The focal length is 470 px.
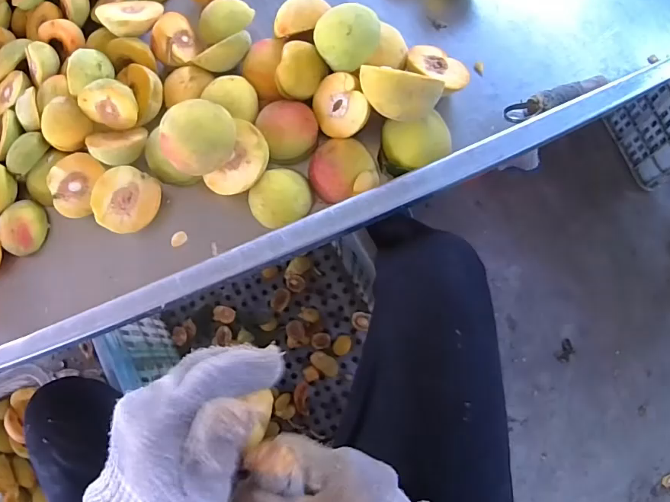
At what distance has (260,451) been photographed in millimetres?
245

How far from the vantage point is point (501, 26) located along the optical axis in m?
0.461

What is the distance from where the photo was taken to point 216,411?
0.191 meters

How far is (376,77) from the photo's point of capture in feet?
1.165

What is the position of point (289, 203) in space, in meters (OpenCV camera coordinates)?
(-0.039, -0.041, 0.403)

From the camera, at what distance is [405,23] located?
1.534 ft

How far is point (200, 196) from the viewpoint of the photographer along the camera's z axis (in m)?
0.428

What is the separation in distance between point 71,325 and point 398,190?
0.961ft

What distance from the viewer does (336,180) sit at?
0.399 m

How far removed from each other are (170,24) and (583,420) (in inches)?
36.31

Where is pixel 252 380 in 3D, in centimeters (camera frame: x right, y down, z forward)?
(-4.1, 6.7, 23.3)

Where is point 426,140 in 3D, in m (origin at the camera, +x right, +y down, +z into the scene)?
(0.084, -0.096, 0.405)

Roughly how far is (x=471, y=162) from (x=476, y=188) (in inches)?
20.56

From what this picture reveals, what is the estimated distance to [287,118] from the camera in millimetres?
407

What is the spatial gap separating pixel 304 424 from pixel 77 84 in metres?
0.629

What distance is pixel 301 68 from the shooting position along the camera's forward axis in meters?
0.395

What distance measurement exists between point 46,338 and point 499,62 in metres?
0.516

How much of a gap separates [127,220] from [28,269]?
142 mm
